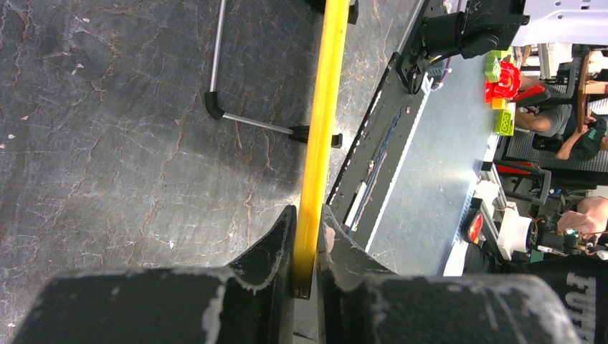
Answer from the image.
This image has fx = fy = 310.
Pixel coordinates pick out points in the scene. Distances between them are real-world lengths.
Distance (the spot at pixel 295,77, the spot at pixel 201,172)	15.0 cm
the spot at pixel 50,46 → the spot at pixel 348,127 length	31.5 cm
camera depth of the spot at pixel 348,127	42.2 cm
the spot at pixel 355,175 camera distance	44.5 cm
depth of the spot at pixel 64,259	21.5 cm
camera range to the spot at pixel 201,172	28.0 cm
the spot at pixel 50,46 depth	19.8 cm
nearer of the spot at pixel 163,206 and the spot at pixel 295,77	the spot at pixel 163,206
